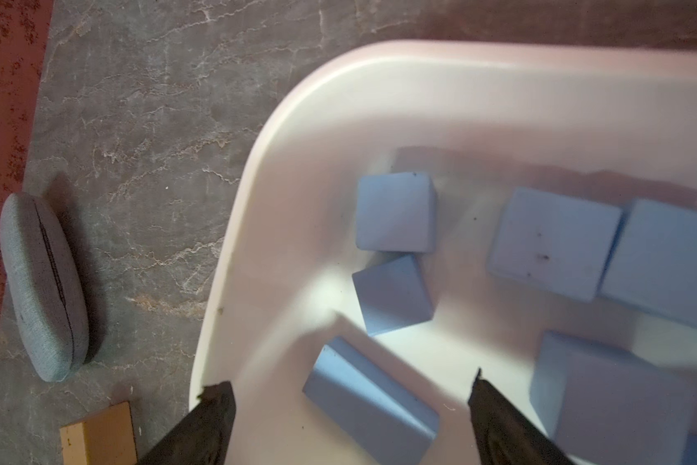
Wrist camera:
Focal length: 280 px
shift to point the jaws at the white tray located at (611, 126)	0.071 m right and 0.080 m up.
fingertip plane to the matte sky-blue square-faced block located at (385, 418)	0.016 m.
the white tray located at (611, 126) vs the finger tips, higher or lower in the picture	Higher.
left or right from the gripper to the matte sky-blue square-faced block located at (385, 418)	Right.
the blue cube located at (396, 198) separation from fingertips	0.072 m.
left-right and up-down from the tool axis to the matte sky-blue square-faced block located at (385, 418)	0.016 m right and 0.033 m down.
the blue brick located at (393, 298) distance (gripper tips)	0.045 m.
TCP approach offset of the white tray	0.018 m.
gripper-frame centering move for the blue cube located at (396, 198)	0.018 m right and 0.052 m up.
